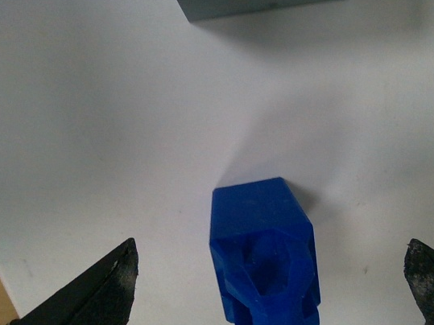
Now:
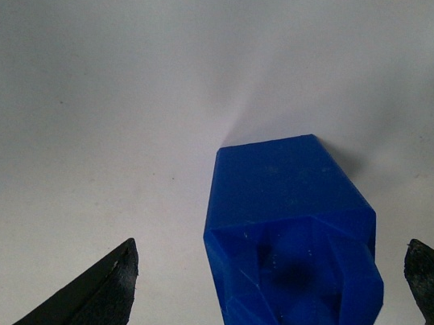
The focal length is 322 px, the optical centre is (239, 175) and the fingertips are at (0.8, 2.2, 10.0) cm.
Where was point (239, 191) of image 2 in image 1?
[231, 217]
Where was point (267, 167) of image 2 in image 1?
[248, 200]
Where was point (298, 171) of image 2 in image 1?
[268, 202]
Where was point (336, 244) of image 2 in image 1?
[290, 245]
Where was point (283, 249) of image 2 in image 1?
[258, 250]
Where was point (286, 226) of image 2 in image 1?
[259, 235]
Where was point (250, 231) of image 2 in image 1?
[237, 239]
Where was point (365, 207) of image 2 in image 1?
[306, 222]
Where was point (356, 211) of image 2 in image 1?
[301, 224]
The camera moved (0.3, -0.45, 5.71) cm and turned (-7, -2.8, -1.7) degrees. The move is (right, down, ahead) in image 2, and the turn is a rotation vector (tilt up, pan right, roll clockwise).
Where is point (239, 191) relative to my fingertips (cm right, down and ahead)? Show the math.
In image 1: (231, 217)
Lens distortion: small
With the camera's turn undone = (231, 217) rotated by (7, 2.8, 1.7) degrees = (246, 177)
Disparity in y = 177 - 191 = -14 px
Pixels from centre = 177 - 175 = 2 px
Depth = (focal length * move down - pixels from centre * move ahead) / disparity = (322 * (-0.45) - 2 * 5.71) / (-14) = (-144.9 - 11.42) / (-14) = -156.32 / (-14) = 11.2 cm
Right of the camera = (x - centre x) * depth / focal length = (239 - 239) * 11.2 / 322 = 0.0 cm
Down from the camera = (y - centre y) * depth / focal length = (191 - 175) * 11.2 / 322 = 0.6 cm
Offset = (right, down, depth) - fingertips = (0.0, 0.6, 11.2) - (0.8, 2.2, 10.0) = (-0.8, -1.6, 1.2) cm
Between the fingers? no
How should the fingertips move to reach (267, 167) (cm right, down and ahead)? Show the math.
In image 1: (248, 200)
Lens distortion: small
With the camera's turn undone = (248, 200) rotated by (7, 2.8, 1.7) degrees = (264, 161)
Disparity in y = 161 - 167 = -6 px, too small to triangulate
Depth by eye: about 11.7 cm
Right of the camera = (x - centre x) * depth / focal length = (267 - 239) * 11.7 / 322 = 1.0 cm
Down from the camera = (y - centre y) * depth / focal length = (167 - 175) * 11.7 / 322 = -0.3 cm
Offset = (right, down, depth) - fingertips = (1.0, -0.3, 11.7) - (0.8, 2.2, 10.0) = (0.2, -2.5, 1.7) cm
Between the fingers? no
